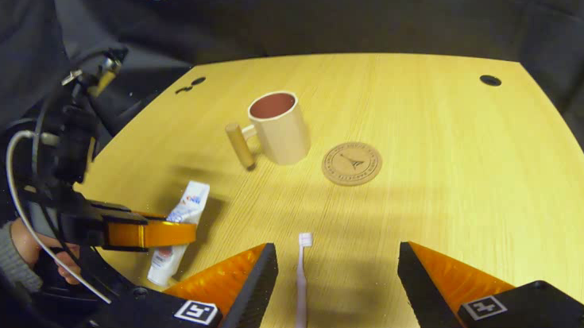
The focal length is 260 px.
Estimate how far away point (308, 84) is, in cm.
58.2
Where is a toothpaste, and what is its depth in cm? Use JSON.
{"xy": [187, 210], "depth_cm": 25.0}
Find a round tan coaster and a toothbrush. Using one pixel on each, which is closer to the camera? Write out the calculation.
Round tan coaster: pixel (350, 164), depth ≈ 36.2 cm
Toothbrush: pixel (304, 236), depth ≈ 28.2 cm
Depths: 28.2 < 36.2
Answer: toothbrush
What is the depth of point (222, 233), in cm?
29.7
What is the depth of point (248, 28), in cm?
64.2
